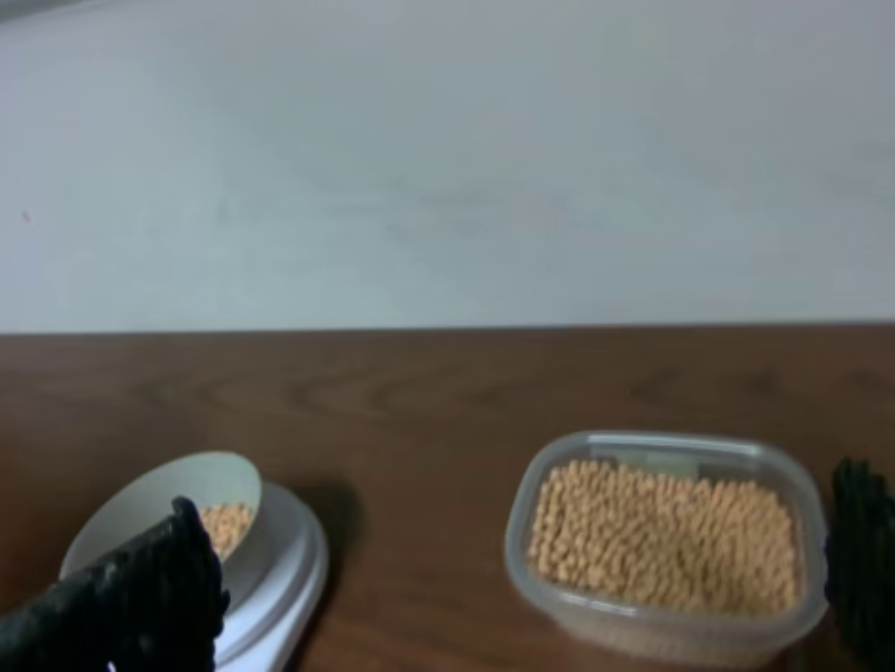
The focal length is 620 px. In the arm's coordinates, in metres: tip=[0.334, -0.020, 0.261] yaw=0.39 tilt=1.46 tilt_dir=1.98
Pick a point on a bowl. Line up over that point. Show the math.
Bowl: at (730, 642)
Where the gripper would land: below the picture
Gap right in the picture ≈ 0.069 m
Gap up in the picture ≈ 0.098 m
Picture right, in the arm's axes = (cos(yaw), sin(yaw)) = (cos(0.39), sin(0.39)) = (0.925, 0.380)
Picture up, in the arm's axes = (-sin(yaw), cos(yaw)) = (-0.380, 0.925)
Move = gap right × picture right + gap up × picture up = 0.069 × (0.925, 0.380) + 0.098 × (-0.380, 0.925) = (0.027, 0.117) m
Goal = tip + move = (0.334, -0.020) + (0.027, 0.117) = (0.361, 0.097) m
Length of the move = √(0.027² + 0.117²) = 0.120 m
Already lined up (within 0.02 m)? 0.120 ≥ 0.02, so no
